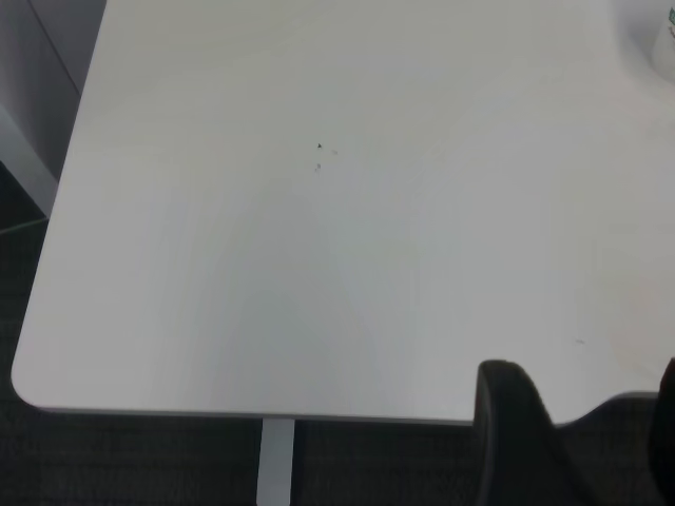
1. What is the depth value of pixel (118, 491)? Roughly is fine.
Around 1200 millimeters
2. Please identify which of pixel (354, 446) and pixel (651, 295) is nearest the camera.
Pixel (651, 295)
3. Tell me the distance from the viewpoint to pixel (262, 185). Roughly is fine.
Around 557 millimeters
4. Pixel (240, 47) is how far from the camera? Roughly is fine.
Around 626 millimeters
5. the camera and pixel (232, 273) less than 400 millimeters apart? Write 1 for yes and 0 for no.
0
6. For this image, determine the depth of pixel (214, 290). Roughly is fine.
Around 514 millimeters
